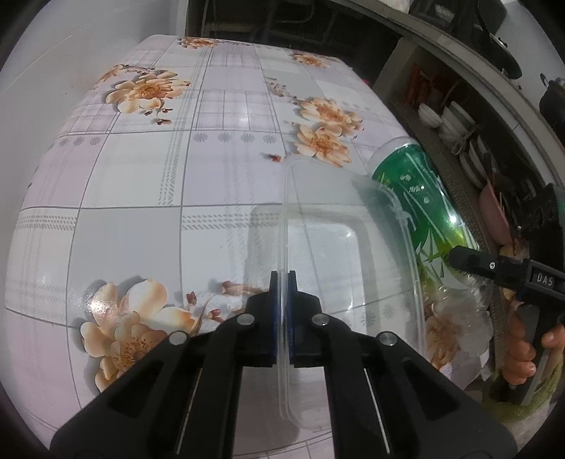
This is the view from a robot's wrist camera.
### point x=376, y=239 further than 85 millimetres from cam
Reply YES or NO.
YES

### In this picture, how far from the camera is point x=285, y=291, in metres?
0.10

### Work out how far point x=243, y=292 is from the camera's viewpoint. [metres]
0.14

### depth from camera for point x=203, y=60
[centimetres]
29

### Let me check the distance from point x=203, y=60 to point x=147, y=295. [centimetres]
39

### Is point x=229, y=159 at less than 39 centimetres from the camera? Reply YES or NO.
YES

